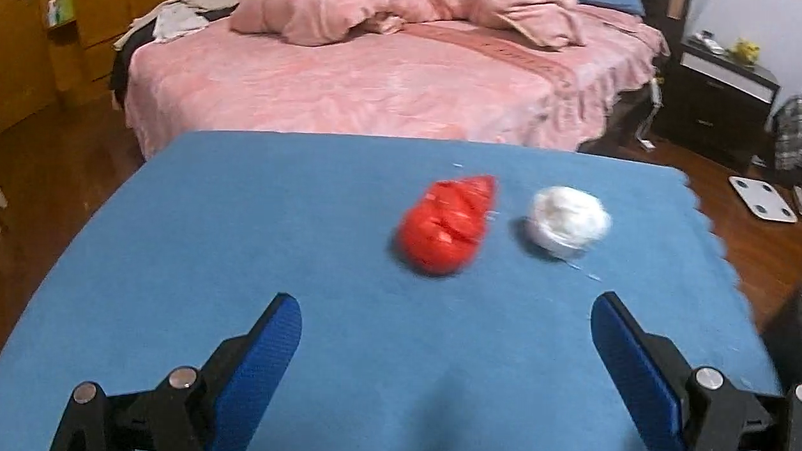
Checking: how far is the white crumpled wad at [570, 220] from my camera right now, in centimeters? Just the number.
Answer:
25.3
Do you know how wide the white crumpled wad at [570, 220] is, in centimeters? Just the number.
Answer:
5.7
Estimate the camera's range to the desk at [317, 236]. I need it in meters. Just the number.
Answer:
0.274
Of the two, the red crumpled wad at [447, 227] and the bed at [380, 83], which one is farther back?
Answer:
bed
